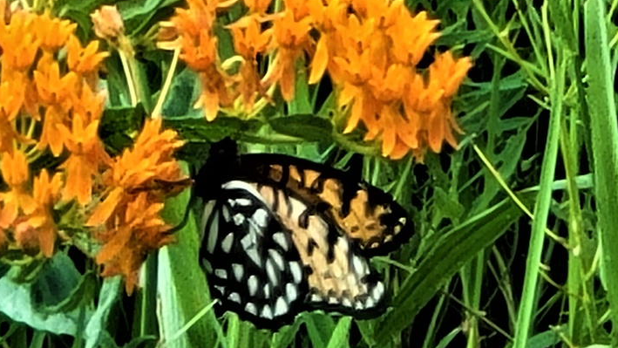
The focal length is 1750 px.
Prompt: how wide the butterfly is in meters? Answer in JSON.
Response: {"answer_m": 0.043}

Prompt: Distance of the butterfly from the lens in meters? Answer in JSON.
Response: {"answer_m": 0.389}

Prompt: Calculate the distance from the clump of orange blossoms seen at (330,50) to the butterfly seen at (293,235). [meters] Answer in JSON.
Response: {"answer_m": 0.044}

